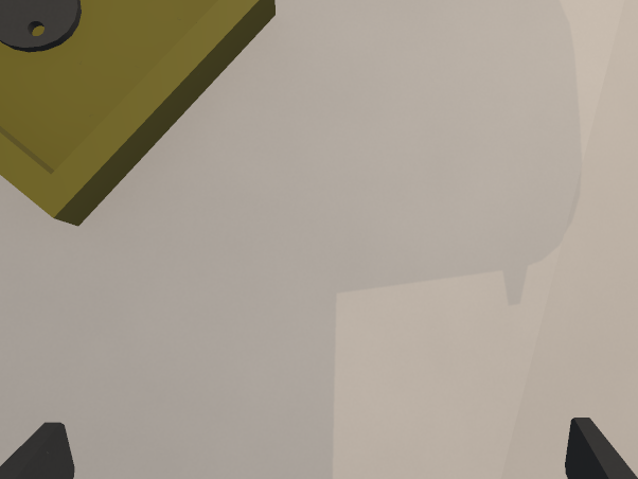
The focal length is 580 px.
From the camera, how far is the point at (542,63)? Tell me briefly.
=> The camera is 7 in from the point at (542,63).
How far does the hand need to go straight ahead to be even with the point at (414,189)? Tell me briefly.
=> Close to 2 in.
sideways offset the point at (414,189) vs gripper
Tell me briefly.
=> 1 in to the right, more or less.
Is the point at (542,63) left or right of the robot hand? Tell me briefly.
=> The answer is right.
